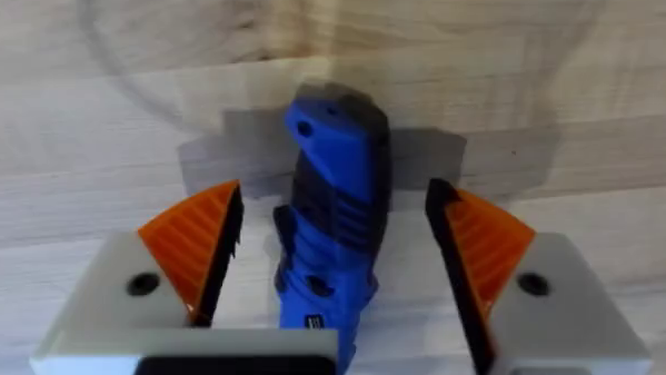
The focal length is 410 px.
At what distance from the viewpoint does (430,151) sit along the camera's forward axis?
0.208 metres

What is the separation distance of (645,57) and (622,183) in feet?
0.237

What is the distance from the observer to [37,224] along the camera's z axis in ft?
0.730

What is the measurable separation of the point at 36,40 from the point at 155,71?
48mm

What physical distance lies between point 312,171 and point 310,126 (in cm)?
2.1

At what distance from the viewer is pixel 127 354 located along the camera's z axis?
0.384ft

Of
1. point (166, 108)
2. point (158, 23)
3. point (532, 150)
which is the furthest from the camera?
point (532, 150)

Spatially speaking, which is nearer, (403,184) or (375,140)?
(375,140)

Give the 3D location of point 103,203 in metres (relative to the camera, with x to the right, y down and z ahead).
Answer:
(-0.122, 0.008, 0.216)

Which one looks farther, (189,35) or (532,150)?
(532,150)

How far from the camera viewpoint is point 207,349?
0.376 feet

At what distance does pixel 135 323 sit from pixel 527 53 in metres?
0.188

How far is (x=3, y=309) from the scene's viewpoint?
262 mm

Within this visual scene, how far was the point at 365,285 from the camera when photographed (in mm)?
219

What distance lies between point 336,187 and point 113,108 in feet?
0.358

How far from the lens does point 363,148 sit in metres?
0.176

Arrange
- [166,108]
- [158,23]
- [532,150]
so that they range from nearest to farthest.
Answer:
[158,23] < [166,108] < [532,150]

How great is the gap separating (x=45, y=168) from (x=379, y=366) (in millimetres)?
261

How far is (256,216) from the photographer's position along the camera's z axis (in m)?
0.226

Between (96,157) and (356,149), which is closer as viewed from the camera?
(356,149)

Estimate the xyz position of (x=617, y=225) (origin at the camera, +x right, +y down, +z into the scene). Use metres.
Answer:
(0.169, 0.022, 0.243)

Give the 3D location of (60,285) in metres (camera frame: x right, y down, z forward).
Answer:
(-0.168, 0.061, 0.251)

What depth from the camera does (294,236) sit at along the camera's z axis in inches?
7.67
